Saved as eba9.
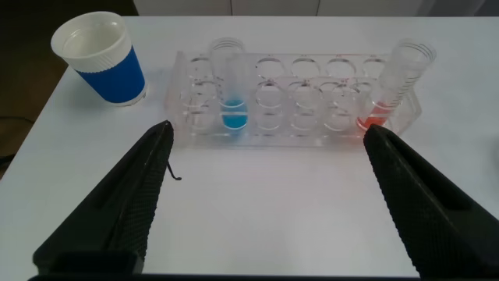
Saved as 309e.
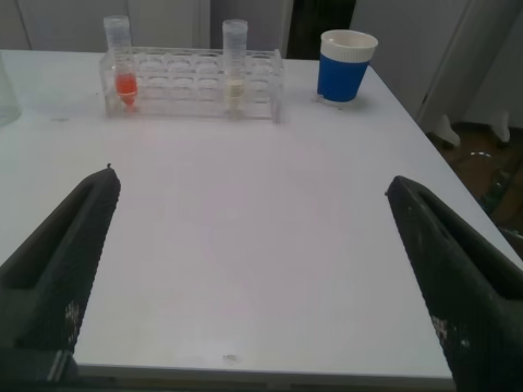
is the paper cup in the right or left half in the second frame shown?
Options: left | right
right
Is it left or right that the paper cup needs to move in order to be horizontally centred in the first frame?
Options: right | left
right
